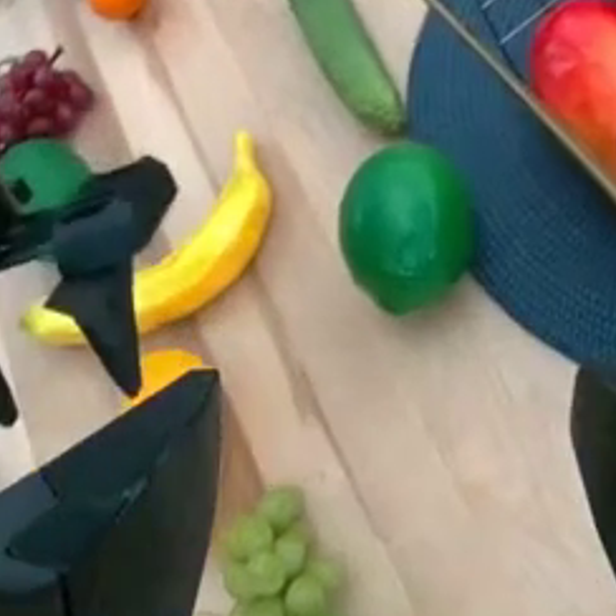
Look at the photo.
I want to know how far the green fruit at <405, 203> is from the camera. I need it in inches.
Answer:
15.5 inches.
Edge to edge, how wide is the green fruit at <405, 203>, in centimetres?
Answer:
6.7 centimetres.
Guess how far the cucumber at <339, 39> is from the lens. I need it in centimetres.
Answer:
47.5 centimetres.
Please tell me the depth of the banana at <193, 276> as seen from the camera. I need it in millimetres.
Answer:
468 millimetres.
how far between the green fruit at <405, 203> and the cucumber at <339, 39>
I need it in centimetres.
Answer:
13.3 centimetres.
